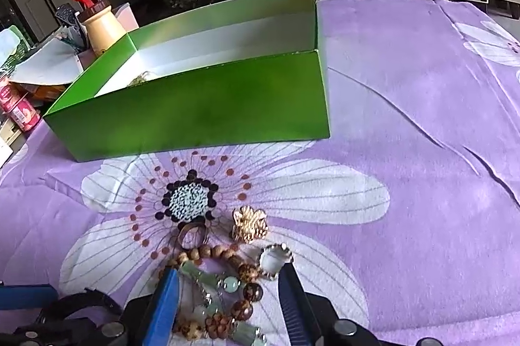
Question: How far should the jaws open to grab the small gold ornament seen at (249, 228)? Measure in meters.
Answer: 0.020 m.

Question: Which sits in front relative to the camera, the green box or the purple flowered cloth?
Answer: The purple flowered cloth.

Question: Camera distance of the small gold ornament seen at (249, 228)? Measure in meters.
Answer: 0.178 m.

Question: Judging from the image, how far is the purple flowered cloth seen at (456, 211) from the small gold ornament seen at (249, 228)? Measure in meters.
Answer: 0.132 m.

